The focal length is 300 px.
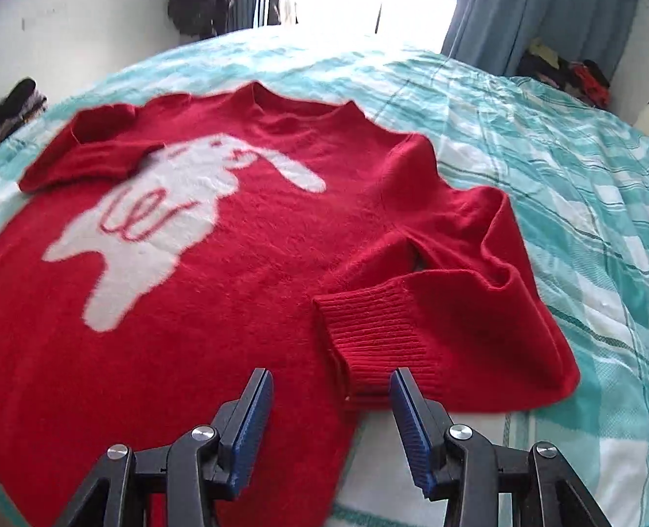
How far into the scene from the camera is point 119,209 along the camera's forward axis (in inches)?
7.28

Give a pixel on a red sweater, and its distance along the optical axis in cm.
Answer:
(238, 276), 16.0 cm

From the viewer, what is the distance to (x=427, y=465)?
6.4 centimetres

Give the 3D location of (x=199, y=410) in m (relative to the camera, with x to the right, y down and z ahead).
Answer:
(-0.053, 0.060, 0.108)

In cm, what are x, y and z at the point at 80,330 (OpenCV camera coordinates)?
(-12.9, 3.1, 11.7)

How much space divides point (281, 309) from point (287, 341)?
1.9cm

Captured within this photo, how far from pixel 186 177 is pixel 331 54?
62.2cm

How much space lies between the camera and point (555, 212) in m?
0.293

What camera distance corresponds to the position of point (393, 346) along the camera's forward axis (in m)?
0.137

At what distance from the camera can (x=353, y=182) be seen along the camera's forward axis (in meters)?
0.250

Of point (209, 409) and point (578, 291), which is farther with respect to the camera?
point (578, 291)

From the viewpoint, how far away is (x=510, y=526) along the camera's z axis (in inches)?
3.28

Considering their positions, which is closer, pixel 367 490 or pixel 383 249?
pixel 367 490

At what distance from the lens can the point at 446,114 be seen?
45.0cm

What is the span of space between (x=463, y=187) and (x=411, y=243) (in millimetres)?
142

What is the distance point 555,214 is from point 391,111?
0.269m

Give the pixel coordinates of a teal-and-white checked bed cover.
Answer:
(593, 215)

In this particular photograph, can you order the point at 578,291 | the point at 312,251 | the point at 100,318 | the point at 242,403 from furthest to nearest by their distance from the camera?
the point at 578,291, the point at 312,251, the point at 100,318, the point at 242,403

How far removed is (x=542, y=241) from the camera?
0.807 feet
